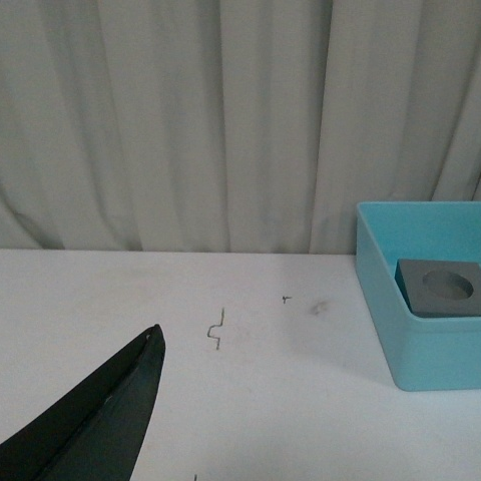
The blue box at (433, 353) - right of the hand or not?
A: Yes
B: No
A
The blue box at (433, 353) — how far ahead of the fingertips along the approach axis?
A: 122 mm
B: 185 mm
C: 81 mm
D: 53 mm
B
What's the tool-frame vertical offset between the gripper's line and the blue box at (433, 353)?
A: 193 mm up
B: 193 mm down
B
